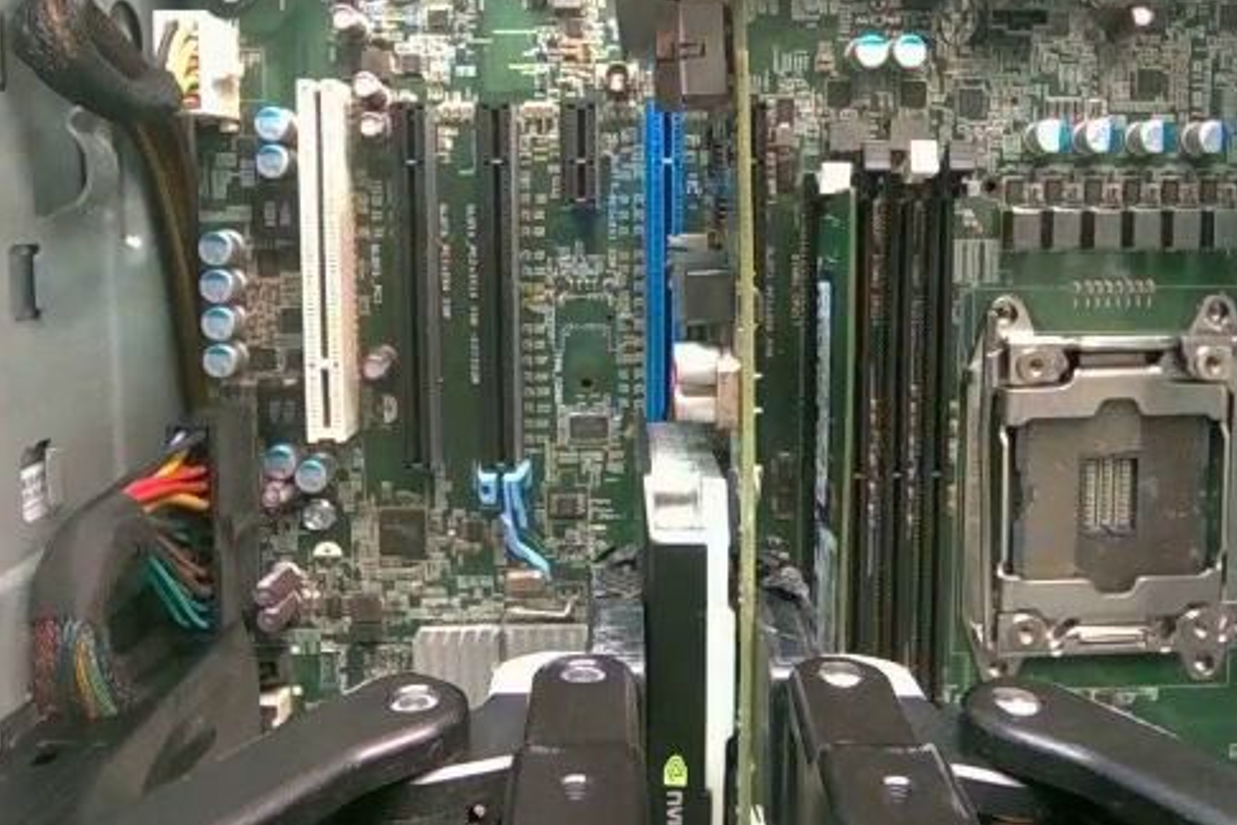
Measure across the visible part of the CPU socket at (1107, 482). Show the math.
Actual span ≈ 8.3 cm
Opposite edges: (1105, 652), (1109, 336)
Span in pixels = √((1109 − 1105)² + (652 − 336)²) = 316 px
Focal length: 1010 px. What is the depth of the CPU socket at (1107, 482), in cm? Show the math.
Depth = focal length × actual span / span in pixels = 1010 × 8.3 / 316 = 26.5 cm
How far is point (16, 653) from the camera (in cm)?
18.2
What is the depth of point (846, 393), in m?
0.23
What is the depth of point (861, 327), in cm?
25.3
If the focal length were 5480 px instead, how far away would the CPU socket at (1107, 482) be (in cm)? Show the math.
Depth = focal length × actual span / span in pixels = 5480 × 8.3 / 316 = 143.9 cm
